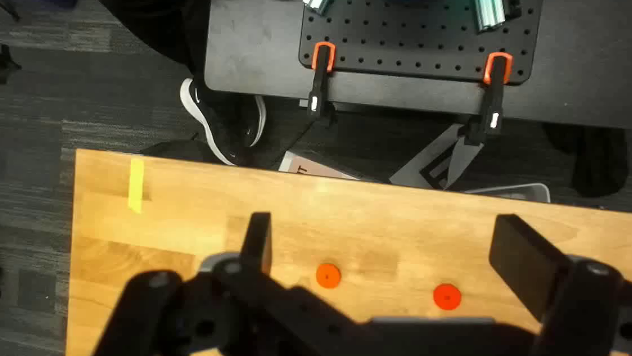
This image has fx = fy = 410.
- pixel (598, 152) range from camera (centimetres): 120
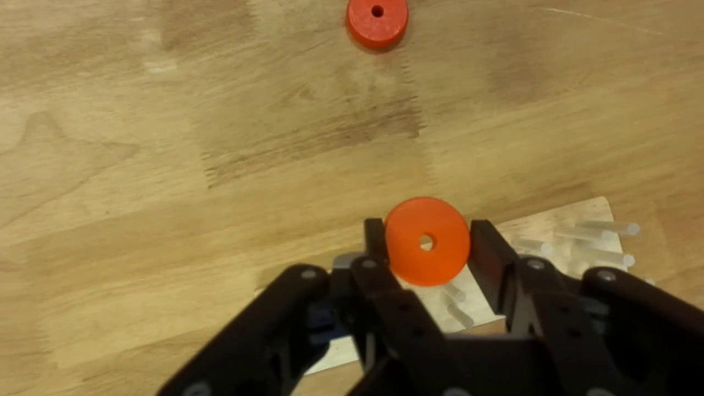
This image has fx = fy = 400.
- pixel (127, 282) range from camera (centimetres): 23
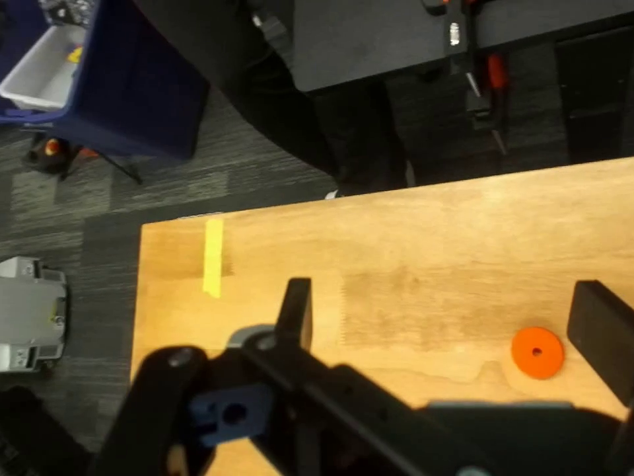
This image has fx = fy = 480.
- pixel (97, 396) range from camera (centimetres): 178
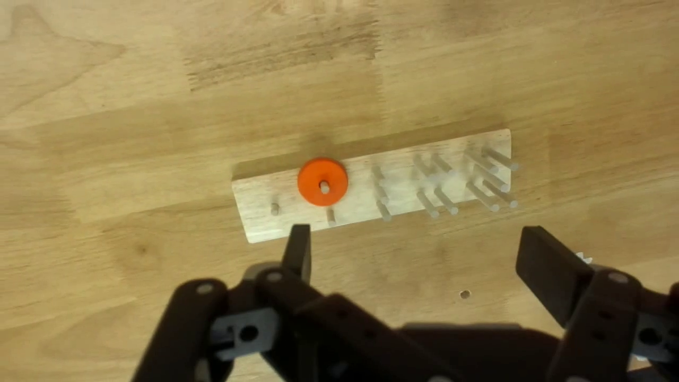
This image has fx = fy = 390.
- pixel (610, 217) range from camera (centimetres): 35
